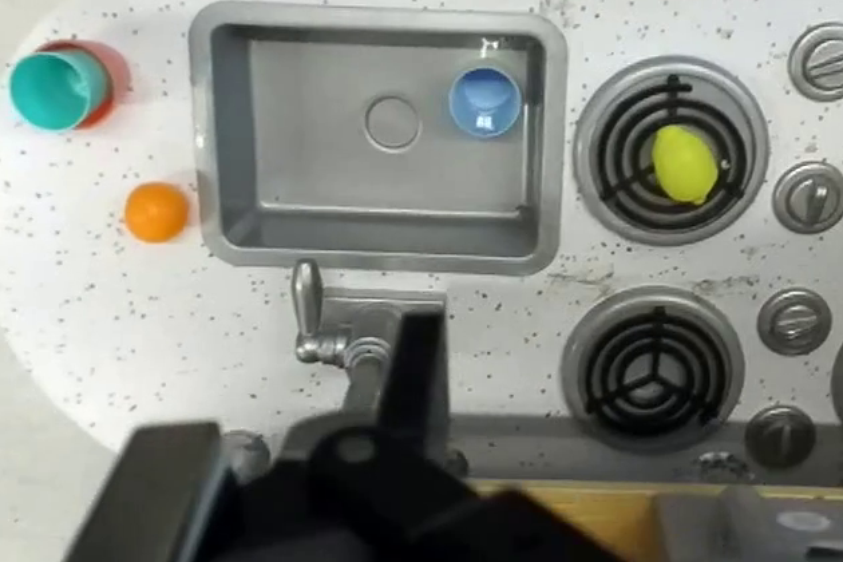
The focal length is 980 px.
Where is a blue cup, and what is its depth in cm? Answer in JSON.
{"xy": [485, 102], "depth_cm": 65.3}
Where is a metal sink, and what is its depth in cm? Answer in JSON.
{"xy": [304, 141], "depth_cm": 72.6}
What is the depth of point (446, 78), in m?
0.72
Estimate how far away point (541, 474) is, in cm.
68.3
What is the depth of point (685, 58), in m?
0.65
